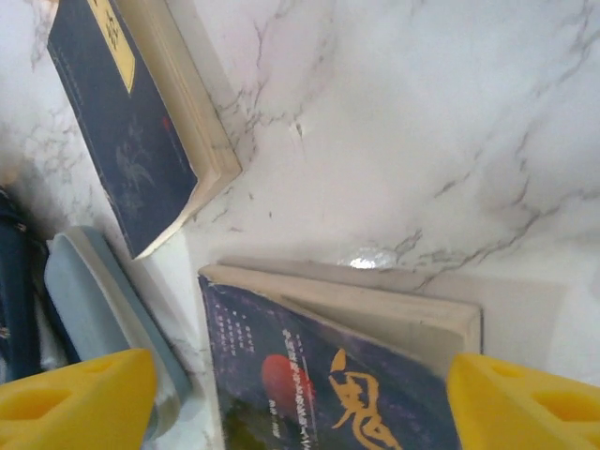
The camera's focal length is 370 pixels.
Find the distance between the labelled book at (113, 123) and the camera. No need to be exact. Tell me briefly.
Approximately 24 centimetres.
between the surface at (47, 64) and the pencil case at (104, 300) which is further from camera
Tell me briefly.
The surface at (47, 64) is further.
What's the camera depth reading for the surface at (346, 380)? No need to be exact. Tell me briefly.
About 14 centimetres.
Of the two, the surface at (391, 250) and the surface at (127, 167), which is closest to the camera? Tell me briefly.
Should be the surface at (391, 250).
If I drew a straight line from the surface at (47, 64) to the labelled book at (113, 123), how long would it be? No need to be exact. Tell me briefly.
Close to 14 centimetres.
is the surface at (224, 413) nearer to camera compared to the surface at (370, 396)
No
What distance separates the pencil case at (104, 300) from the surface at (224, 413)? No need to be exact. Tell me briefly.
I get 12 centimetres.
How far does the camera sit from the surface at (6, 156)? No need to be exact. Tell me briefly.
It's 44 centimetres away.
